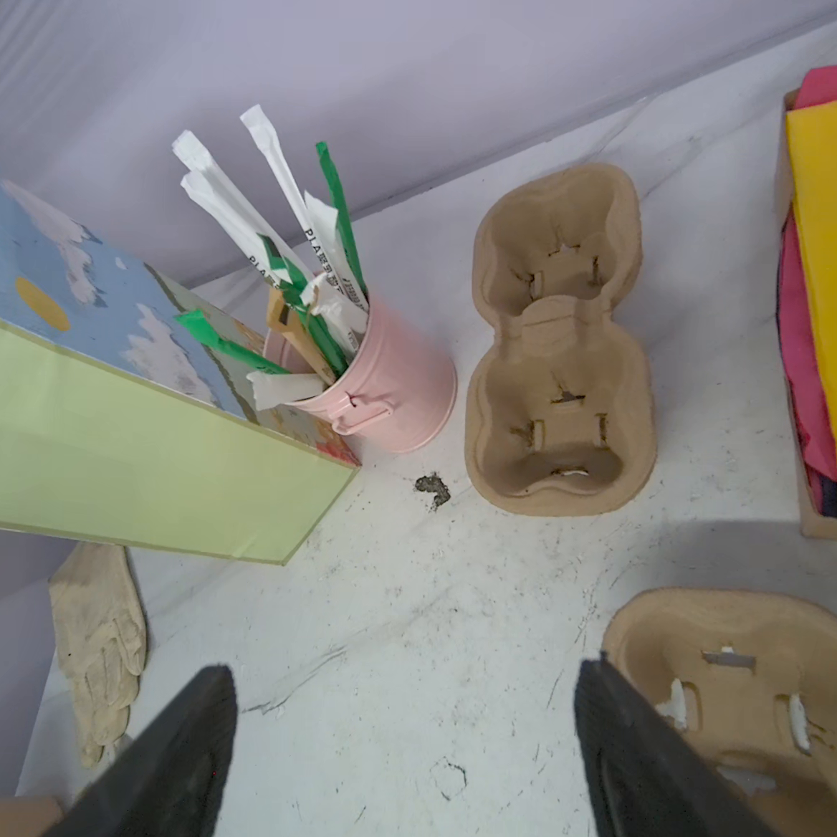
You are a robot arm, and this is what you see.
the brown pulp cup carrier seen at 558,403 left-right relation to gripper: Right
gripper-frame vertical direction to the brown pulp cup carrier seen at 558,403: Down
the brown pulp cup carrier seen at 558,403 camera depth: 31.5 cm
